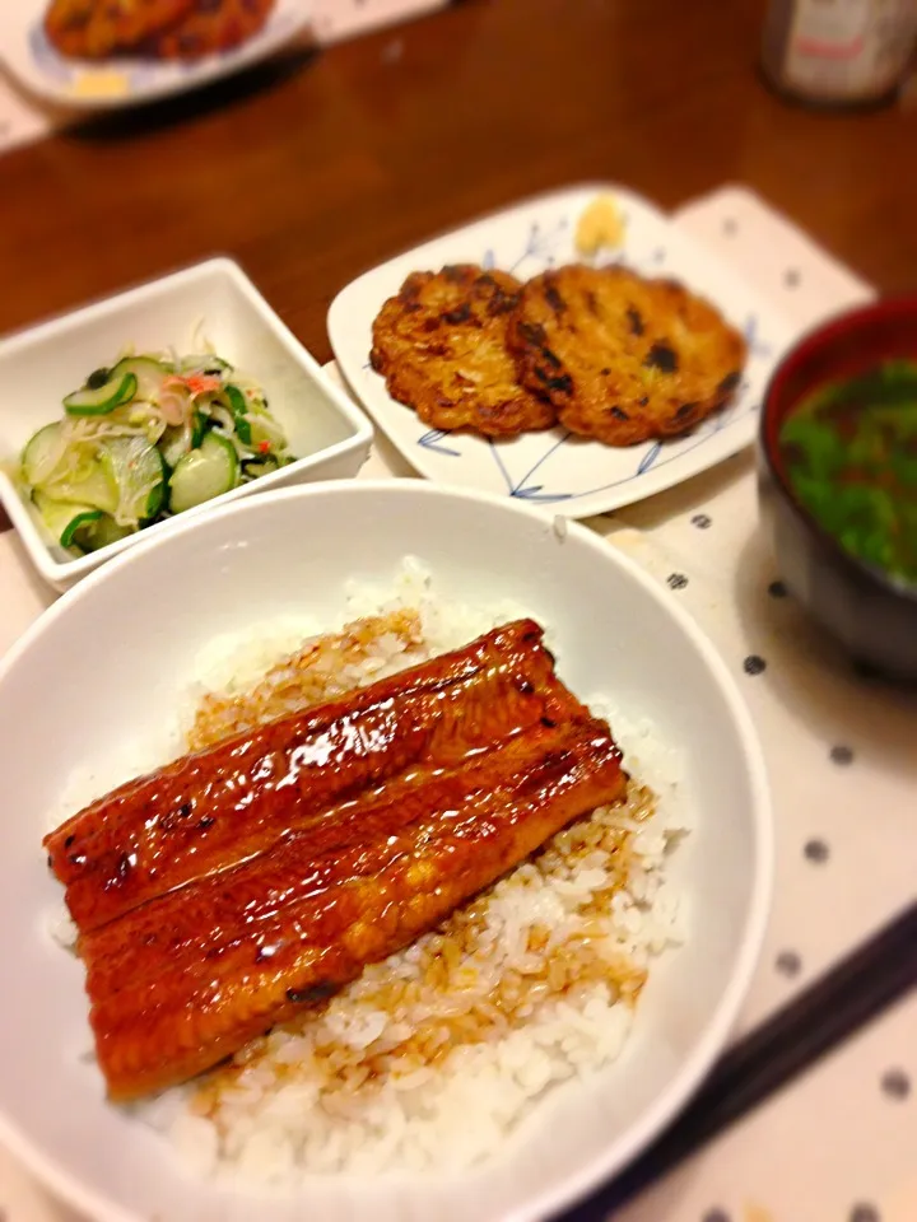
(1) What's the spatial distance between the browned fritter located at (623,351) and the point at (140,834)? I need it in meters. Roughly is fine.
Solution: The distance from the browned fritter located at (623,351) to the point at (140,834) is 0.22 m.
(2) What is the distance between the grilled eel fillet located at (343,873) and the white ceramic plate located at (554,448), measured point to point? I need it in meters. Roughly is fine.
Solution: Straight-line distance, the grilled eel fillet located at (343,873) to the white ceramic plate located at (554,448): 0.17 m.
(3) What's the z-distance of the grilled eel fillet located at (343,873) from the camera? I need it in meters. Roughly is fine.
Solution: From the look of it, the grilled eel fillet located at (343,873) is 0.36 m from the camera.
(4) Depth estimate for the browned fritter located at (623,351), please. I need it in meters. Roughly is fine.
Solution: In camera coordinates, the browned fritter located at (623,351) has a depth of 0.46 m.
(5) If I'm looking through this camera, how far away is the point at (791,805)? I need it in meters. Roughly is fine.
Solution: The range from the camera to the point at (791,805) is 0.39 m.
